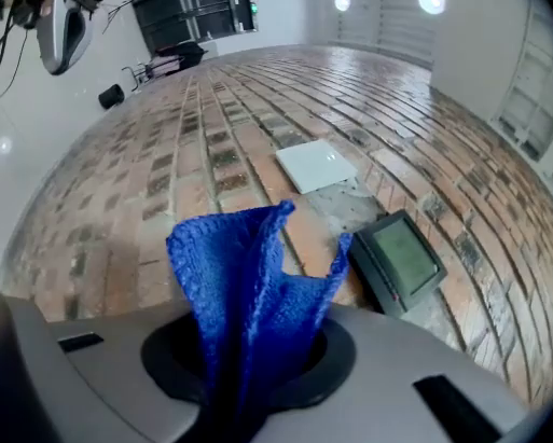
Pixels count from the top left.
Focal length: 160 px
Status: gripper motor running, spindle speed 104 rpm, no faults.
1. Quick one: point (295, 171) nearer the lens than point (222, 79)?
yes
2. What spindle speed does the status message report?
The reported spindle speed is 104 rpm.
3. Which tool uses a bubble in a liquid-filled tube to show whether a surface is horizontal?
A spirit level
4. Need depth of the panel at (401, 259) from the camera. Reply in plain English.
139 millimeters from the camera.
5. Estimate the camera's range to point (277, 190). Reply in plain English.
208 millimeters from the camera.
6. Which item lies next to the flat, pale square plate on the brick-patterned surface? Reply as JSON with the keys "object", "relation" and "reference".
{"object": "dark-framed device with a greenish screen", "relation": "next to", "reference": "pale square plate"}
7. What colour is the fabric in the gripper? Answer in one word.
Blue
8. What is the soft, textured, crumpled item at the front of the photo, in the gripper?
A piece of cloth
